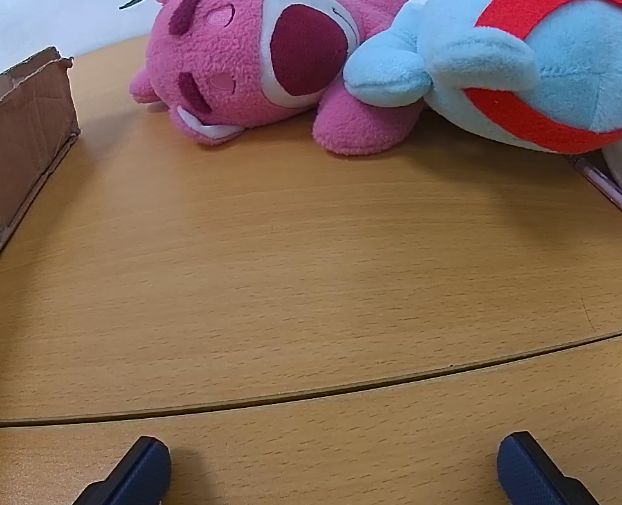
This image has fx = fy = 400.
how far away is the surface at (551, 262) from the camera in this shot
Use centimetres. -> about 15.3 centimetres
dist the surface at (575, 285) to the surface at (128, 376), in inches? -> about 7.1 inches
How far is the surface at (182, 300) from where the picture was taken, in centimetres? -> about 14.3 centimetres
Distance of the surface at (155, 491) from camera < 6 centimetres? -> no
